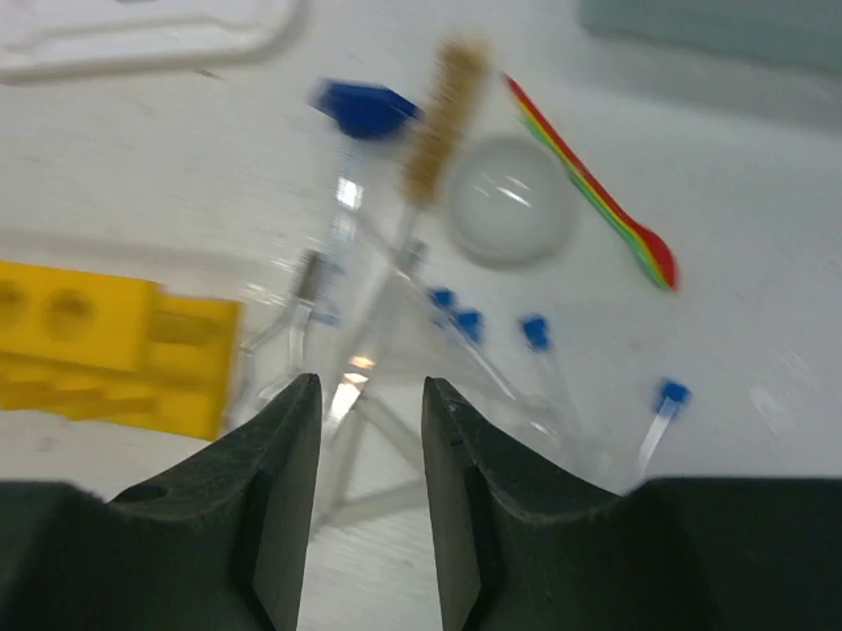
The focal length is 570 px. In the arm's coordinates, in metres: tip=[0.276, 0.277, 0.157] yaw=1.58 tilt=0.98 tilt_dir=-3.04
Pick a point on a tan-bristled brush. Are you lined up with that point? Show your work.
Tan-bristled brush: pixel (449, 112)
Spot straight below the gripper: (415, 379)
Error right in the picture ≈ 0.021 m
Error up in the picture ≈ 0.142 m
Picture right, in the arm's axes = (cos(yaw), sin(yaw)) = (cos(1.58), sin(1.58)) = (-0.009, 1.000)
Picture up, in the arm's axes = (-sin(yaw), cos(yaw)) = (-1.000, -0.009)
Move = error right * picture right + error up * picture up = 0.021 * (-0.009, 1.000) + 0.142 * (-1.000, -0.009) = (-0.142, 0.020) m
New position = tip + move = (0.276, 0.277) + (-0.142, 0.020) = (0.134, 0.297) m
Distance to move = sqrt((-0.142)^2 + 0.020^2) = 0.143 m
Lined up (within 0.02 m)? 0.143 >= 0.02, so no
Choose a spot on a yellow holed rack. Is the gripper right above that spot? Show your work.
Yellow holed rack: pixel (70, 342)
Spot straight below the gripper: (415, 379)
Error right in the picture ≈ -0.136 m
Error up in the picture ≈ 0.016 m
Picture right, in the arm's axes = (cos(yaw), sin(yaw)) = (cos(1.58), sin(1.58)) = (-0.009, 1.000)
Picture up, in the arm's axes = (-sin(yaw), cos(yaw)) = (-1.000, -0.009)
Move = error right * picture right + error up * picture up = -0.136 * (-0.009, 1.000) + 0.016 * (-1.000, -0.009) = (-0.015, -0.136) m
New position = tip + move = (0.276, 0.277) + (-0.015, -0.136) = (0.261, 0.141) m
Distance to move = sqrt((-0.015)^2 + (-0.136)^2) = 0.137 m
Lined up (within 0.02 m)? 0.137 >= 0.02, so no
